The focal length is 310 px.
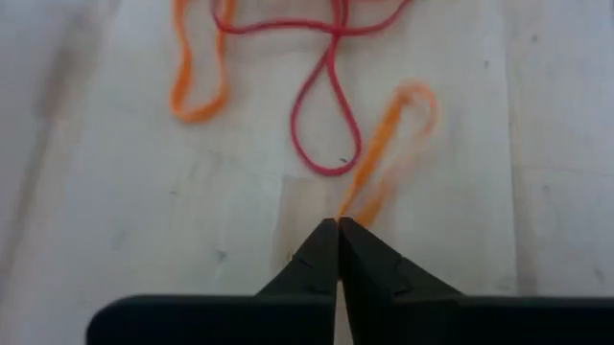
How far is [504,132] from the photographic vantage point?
0.124 m

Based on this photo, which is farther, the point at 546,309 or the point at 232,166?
the point at 232,166

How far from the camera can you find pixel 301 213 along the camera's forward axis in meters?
0.119

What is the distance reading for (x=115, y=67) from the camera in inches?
5.36

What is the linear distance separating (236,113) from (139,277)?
2.89 inches

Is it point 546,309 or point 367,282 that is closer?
point 546,309

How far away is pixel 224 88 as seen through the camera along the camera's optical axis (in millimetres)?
132

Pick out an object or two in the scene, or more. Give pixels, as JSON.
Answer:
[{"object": "thin orange rubber band", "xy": [384, 154]}]

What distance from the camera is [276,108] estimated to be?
0.129m

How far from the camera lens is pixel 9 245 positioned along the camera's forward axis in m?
0.119

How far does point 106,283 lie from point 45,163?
5.7cm

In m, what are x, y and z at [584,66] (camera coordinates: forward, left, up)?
(0.130, -0.116, 0.046)

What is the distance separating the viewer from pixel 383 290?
2.39 inches

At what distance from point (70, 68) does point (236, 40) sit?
0.075m

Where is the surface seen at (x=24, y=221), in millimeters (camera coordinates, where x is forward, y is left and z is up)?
(121, 112, -18)

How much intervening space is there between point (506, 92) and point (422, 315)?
11.9 centimetres

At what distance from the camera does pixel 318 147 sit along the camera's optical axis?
0.125m
